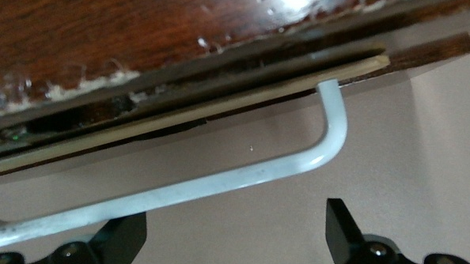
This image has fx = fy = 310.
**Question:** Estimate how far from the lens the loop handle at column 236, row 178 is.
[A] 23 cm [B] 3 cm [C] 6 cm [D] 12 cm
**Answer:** [D]

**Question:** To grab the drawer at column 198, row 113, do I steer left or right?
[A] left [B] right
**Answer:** [A]

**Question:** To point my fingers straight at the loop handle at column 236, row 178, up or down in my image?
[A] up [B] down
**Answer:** [A]

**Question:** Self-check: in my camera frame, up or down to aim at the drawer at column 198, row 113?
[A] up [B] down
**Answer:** [A]

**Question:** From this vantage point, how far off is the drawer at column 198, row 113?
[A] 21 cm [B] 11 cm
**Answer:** [B]

